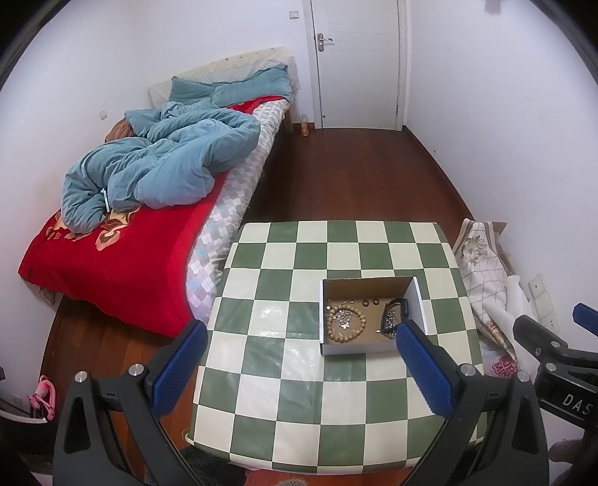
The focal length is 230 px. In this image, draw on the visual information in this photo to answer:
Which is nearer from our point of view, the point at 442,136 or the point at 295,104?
the point at 442,136

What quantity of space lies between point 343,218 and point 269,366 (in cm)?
100.7

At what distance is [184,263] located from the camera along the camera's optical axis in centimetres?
50.4

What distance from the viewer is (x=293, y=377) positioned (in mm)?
366

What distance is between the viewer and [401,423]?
0.29 m

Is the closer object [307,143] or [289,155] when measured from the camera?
[289,155]

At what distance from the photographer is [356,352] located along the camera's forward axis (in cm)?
37.3

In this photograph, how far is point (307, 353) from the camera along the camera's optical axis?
15.49 inches

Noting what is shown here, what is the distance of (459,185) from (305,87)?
1.64 meters

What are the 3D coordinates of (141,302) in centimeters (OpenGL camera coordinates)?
(-48.2, -14.7, -55.8)

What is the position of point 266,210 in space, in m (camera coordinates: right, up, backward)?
(-0.209, 0.261, -1.357)

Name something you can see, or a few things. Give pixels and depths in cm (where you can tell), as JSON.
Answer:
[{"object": "black bracelet", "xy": [394, 316]}, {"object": "small open cardboard box", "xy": [336, 348], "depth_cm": 34.8}, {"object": "bed", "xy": [123, 254], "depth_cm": 53.1}, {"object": "wooden bead bracelet", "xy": [346, 323]}, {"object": "green-and-cream checkered table", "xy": [299, 393], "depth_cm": 34.7}]

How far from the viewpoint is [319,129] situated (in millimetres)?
2171

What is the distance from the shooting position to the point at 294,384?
35.8cm

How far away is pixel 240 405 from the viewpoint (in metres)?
0.34

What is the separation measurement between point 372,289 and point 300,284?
0.501 ft

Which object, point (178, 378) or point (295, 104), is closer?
point (178, 378)

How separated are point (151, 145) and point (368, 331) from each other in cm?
104.8
